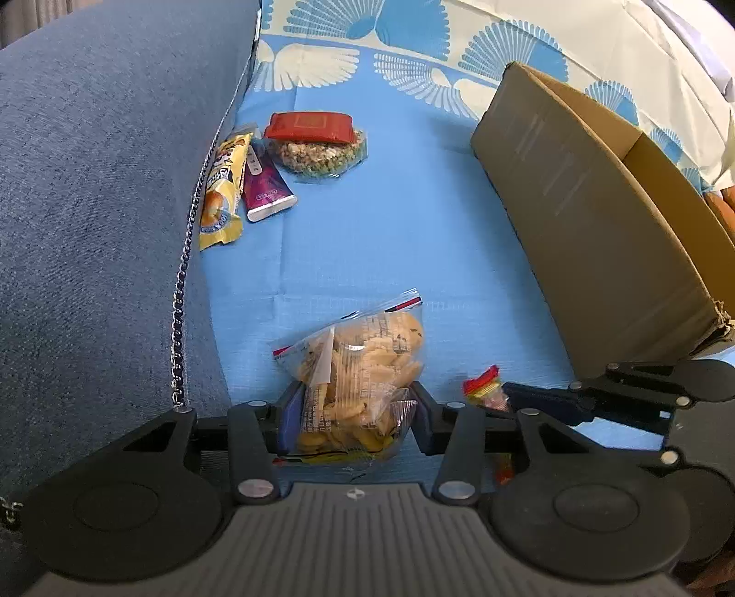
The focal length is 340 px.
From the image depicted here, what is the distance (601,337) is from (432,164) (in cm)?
24.3

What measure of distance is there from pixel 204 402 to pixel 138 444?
8.0 cm

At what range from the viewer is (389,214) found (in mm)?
279

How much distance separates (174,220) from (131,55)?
0.309ft

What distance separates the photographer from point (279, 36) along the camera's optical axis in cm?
40.4

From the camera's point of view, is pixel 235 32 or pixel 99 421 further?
pixel 235 32

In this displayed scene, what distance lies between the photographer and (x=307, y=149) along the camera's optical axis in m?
0.272

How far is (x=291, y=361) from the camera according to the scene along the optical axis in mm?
163

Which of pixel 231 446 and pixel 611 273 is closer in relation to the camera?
pixel 231 446

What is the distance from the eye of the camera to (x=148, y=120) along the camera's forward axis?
0.114 m

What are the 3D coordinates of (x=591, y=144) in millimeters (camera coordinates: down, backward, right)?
(-126, -197, 181)

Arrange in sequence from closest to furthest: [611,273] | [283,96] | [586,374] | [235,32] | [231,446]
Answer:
1. [231,446]
2. [611,273]
3. [586,374]
4. [235,32]
5. [283,96]

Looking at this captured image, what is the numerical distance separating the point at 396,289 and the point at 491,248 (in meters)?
0.111

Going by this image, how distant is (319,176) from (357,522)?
0.917 ft

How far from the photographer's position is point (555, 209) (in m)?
0.250

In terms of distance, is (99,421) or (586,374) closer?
(99,421)

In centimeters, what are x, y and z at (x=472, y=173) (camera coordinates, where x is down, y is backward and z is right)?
(-15.1, -34.9, 12.8)

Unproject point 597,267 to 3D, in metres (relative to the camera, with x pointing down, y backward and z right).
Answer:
(-0.029, -0.207, 0.178)

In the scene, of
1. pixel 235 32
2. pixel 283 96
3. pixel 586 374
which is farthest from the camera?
pixel 283 96

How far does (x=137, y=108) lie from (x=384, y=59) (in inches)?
19.85

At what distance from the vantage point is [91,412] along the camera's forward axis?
74 mm

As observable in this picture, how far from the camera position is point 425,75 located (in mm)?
479

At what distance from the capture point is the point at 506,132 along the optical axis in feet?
1.022
